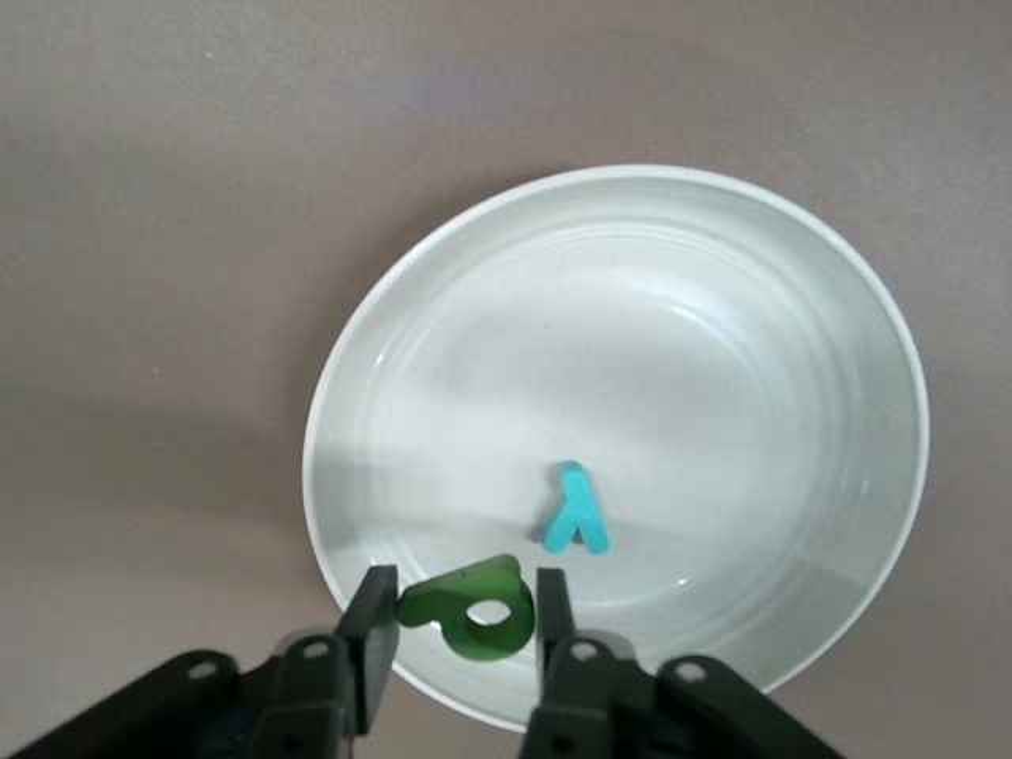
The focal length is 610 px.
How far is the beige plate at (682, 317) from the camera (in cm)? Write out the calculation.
True size ≈ 18.9 cm
Edges: (333, 351), (925, 470)
Size in pixels = √((925 - 333)² + (470 - 351)²) = 604 px
Depth = focal length × true size / size in pixels = 610 × 18.9 / 604 = 19.1 cm
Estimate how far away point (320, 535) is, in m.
0.194
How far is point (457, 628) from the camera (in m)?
0.149
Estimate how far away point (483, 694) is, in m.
0.222
